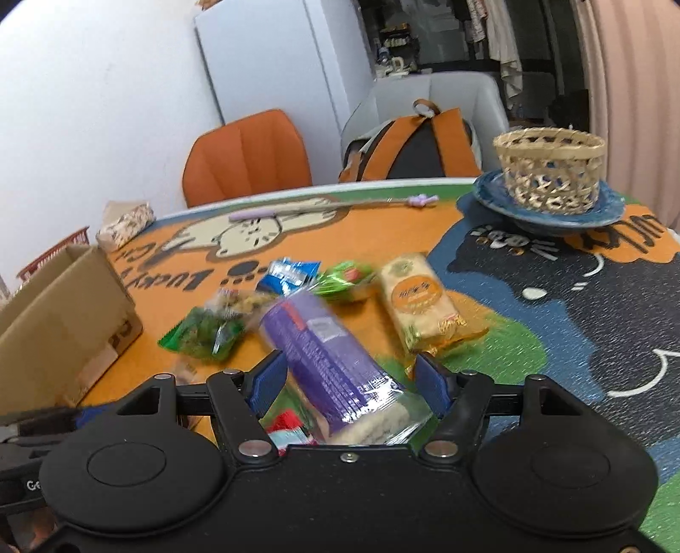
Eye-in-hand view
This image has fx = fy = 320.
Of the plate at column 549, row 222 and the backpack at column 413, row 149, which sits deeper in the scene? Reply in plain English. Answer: The farther one is the backpack.
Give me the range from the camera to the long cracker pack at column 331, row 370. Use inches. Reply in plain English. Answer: The long cracker pack at column 331, row 370 sits about 5.8 inches away.
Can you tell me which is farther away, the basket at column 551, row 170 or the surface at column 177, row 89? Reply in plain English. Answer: Probably the surface at column 177, row 89.
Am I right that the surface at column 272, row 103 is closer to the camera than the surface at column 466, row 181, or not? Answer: Nope
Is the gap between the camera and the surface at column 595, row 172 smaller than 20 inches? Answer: Yep
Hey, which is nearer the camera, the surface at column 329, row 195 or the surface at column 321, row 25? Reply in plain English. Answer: The surface at column 329, row 195 is closest.
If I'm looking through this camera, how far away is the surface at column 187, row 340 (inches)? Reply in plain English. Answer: Somewhere near 7.8 inches.
